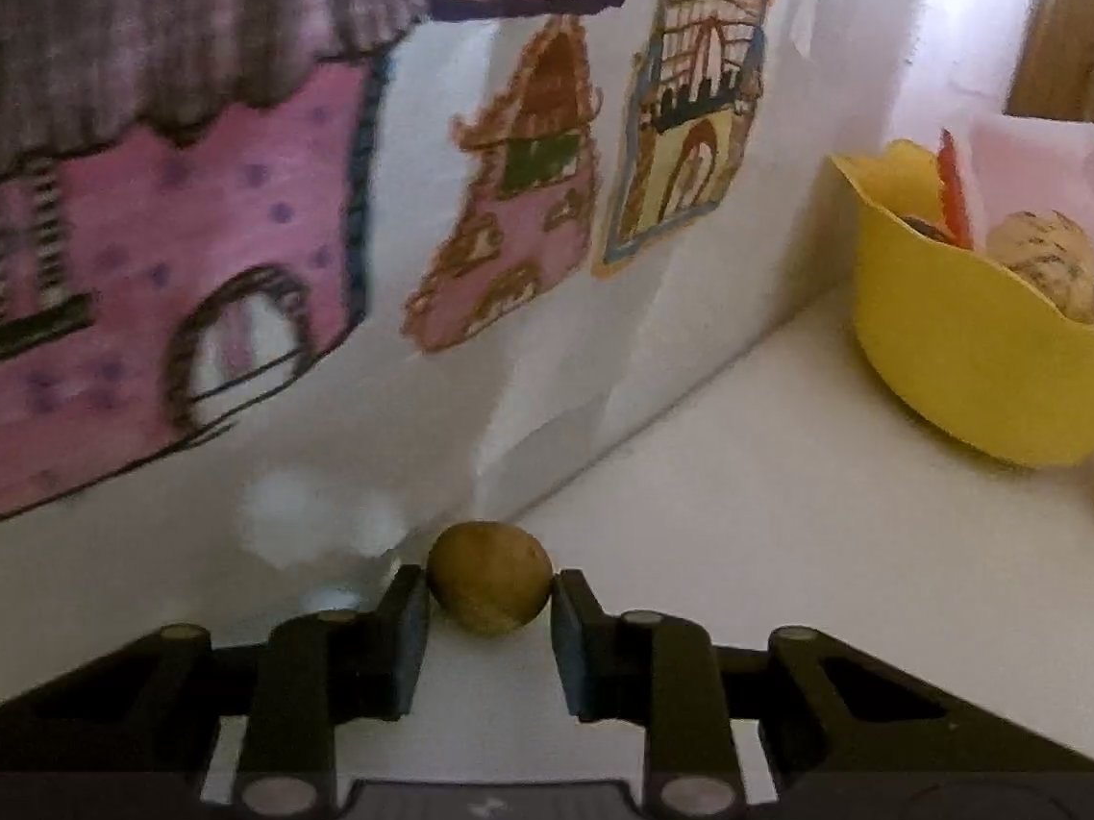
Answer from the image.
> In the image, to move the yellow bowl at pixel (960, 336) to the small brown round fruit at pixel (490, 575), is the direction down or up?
Down
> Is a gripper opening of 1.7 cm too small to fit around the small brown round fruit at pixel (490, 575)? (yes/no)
Yes
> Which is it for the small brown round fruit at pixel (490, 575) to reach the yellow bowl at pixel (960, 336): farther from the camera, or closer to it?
Farther
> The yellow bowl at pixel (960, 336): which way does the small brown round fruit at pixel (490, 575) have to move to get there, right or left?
Right
